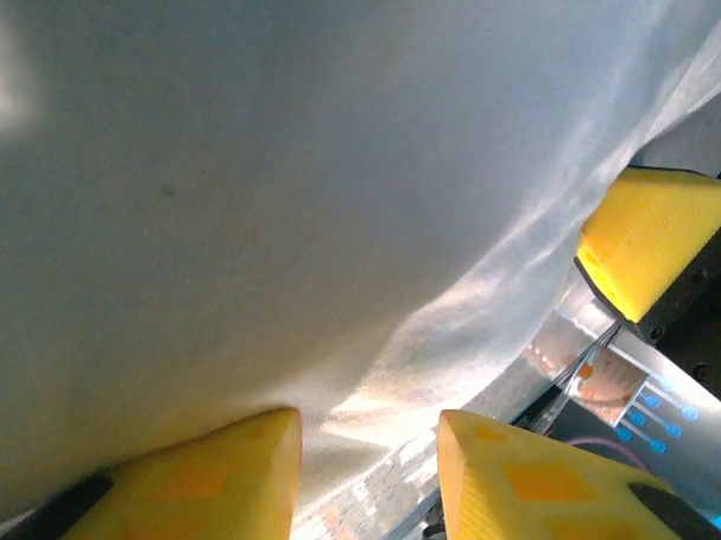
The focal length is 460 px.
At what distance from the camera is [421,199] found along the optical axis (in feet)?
0.32

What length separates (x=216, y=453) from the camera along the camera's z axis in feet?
0.23

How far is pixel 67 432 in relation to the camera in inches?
2.63

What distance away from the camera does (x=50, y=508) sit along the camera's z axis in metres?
0.06

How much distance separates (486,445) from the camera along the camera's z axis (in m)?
0.07

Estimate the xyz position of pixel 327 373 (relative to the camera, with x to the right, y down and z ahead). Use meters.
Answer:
(-0.008, 0.023, 0.105)

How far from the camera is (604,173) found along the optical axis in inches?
5.62

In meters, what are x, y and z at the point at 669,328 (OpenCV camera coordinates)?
(0.120, 0.023, 0.178)

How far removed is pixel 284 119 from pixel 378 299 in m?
0.05

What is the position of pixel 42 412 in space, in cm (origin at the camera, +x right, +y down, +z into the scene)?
(-4.3, 1.9, 6.3)

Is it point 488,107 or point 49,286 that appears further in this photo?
point 488,107

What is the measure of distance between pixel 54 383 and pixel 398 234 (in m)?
0.06

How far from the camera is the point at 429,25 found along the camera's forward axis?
0.07 meters

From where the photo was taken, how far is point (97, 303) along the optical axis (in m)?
0.06

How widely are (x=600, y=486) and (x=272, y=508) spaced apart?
0.05 m

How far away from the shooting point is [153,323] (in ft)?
0.23

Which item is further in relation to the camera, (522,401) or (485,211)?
(522,401)

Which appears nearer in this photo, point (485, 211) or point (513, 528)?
point (513, 528)

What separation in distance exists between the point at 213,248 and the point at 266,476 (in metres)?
0.03

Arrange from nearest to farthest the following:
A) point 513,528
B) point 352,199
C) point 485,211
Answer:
point 513,528
point 352,199
point 485,211

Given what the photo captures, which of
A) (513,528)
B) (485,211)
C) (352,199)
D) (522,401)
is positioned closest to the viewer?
(513,528)

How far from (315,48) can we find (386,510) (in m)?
0.26

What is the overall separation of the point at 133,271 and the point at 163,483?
0.03 meters
